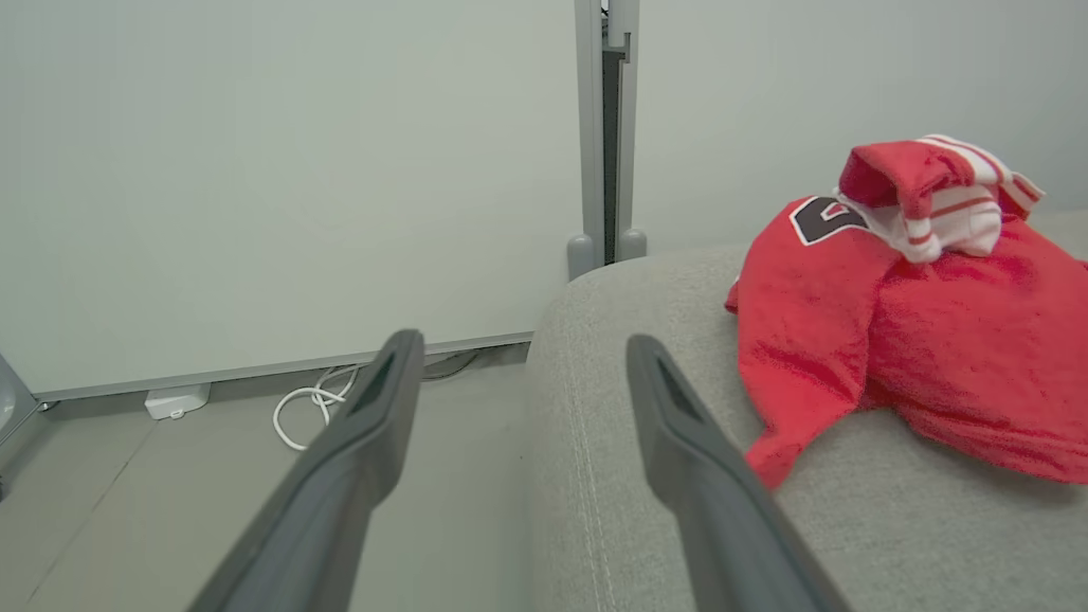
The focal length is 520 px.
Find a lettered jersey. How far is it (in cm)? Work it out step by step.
Pixel: (924, 345)
Edges: (937, 137), (940, 440)
Apparent size = √((940 - 937)² + (440 - 137)²) = 303 px
True size ≈ 14.6 cm
Distance = focal length × true size / apparent size = 520 × 14.6 / 303 = 25.1 cm
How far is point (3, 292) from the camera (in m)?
0.736
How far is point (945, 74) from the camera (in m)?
0.640
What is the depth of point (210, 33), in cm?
57.7
